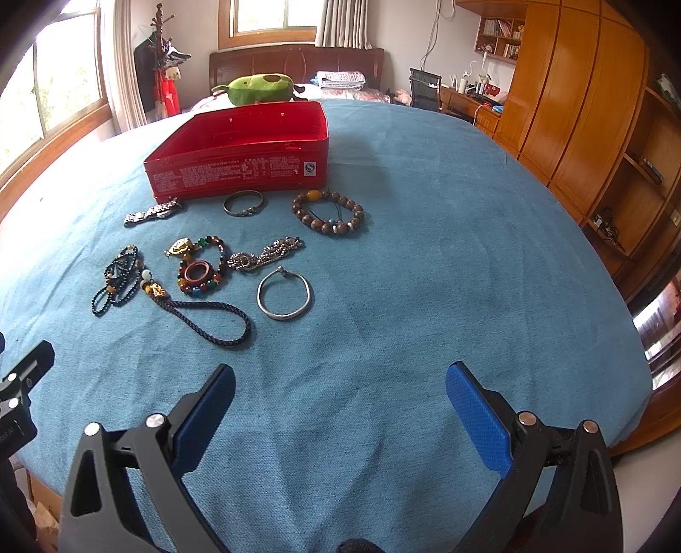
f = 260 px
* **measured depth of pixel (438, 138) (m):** 0.51
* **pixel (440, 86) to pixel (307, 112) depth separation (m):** 1.13
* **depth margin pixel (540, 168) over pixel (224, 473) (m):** 1.13
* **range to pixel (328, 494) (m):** 0.13
